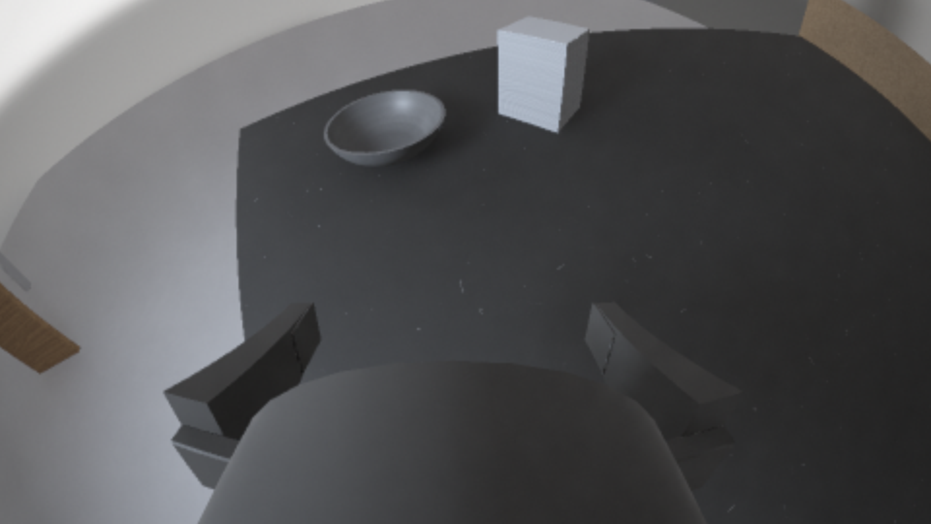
<question>How far away along the pointing direction is the bowl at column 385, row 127 from the gripper fingertips? Answer in a sentence.</question>
<answer>The approach depth from the fingertips to the bowl is about 9.5 inches.</answer>
<question>What would it take, sideways and vertically, for the arm to point at the bowl? Answer in a sentence.</question>
<answer>Before approaching the bowl, the arm must first move 2.5 inches to the left and 2.2 inches up.</answer>
<question>Camera view: the block left or right of the gripper? Answer in a sentence.</question>
<answer>To bring the tool in line with the block, nudge it right.</answer>
<question>whats the distance to the surface at column 716, row 249 from the gripper fingers
Answer in a sentence.</question>
<answer>Right now, the surface at column 716, row 249 is 8.5 inches from the gripper tips.</answer>
<question>Determine the displacement, expressed in the gripper frame, that brings the fingertips to the surface at column 811, row 204. Answer in a sentence.</question>
<answer>Using the gripper's own axes, the move from the fingertips to the surface at column 811, row 204 is 14.4 inches to the right, 0.9 inches up and 5.3 inches forward.</answer>
<question>Along the approach vector, what's the offset from the TCP to the block? Answer in a sentence.</question>
<answer>The axial distance from the jaws to the block is 8.1 inches.</answer>
<question>Check whether the surface at column 388, row 208 sits less than 5 inches away from the jaw tips. Yes or no?</question>
<answer>no</answer>
